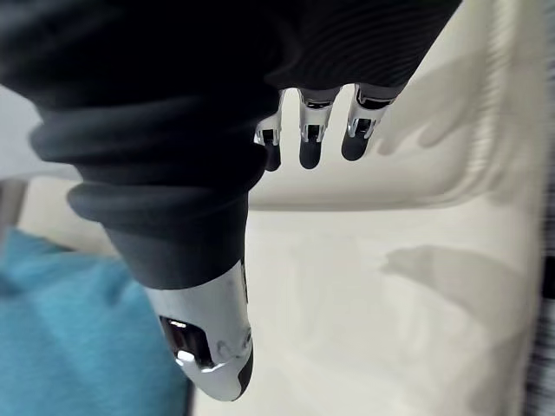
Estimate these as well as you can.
> Give me the range from the camera to the surface at (474,256). Give it in meters.
0.170
> Along the viewing direction, how far away is the surface at (166,263)? Give it in meters.
0.065
> If you stretched a string from the surface at (474,256) straight to the surface at (166,263), how long would it be? Give it in meters.
0.191
